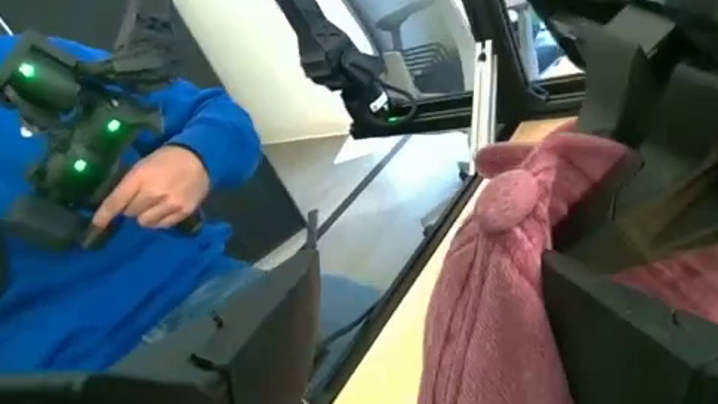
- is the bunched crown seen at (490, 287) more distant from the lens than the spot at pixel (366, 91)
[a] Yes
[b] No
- b
